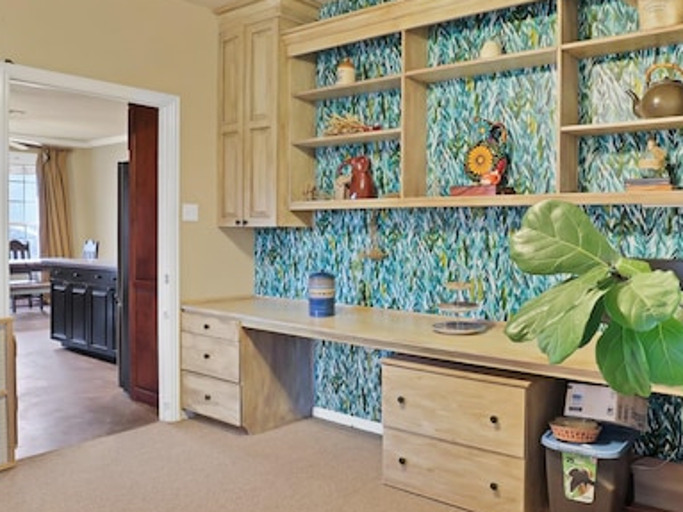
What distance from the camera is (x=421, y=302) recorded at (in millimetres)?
3608

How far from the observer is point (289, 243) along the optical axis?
14.2 ft

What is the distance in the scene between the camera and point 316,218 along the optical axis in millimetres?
4129

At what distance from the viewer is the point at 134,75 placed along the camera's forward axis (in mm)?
3849

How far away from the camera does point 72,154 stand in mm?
10121

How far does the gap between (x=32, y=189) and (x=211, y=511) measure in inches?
340

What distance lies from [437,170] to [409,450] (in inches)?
59.4

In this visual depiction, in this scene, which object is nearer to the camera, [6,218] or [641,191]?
[641,191]

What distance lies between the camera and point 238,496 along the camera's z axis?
2954 mm

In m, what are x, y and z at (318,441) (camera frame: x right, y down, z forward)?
(-0.13, 1.08, 3.69)

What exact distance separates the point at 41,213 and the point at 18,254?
686mm

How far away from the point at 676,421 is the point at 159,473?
8.20 ft

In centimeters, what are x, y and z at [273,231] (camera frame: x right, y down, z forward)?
(-46, -18, 445)

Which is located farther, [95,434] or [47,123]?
[47,123]

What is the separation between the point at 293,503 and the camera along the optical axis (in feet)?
9.39

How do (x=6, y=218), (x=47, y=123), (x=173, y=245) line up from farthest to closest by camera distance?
(x=47, y=123) → (x=173, y=245) → (x=6, y=218)

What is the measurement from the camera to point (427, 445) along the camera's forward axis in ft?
9.24

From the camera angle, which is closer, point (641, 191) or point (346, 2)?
point (641, 191)

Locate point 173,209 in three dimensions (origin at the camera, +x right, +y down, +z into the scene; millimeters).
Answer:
(-1050, -296, 4098)

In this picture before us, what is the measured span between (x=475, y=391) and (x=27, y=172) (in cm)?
933

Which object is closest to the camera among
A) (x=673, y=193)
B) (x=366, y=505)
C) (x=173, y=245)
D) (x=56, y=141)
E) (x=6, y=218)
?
(x=673, y=193)

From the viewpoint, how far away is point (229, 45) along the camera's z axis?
165 inches

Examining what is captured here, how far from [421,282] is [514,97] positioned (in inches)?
45.5
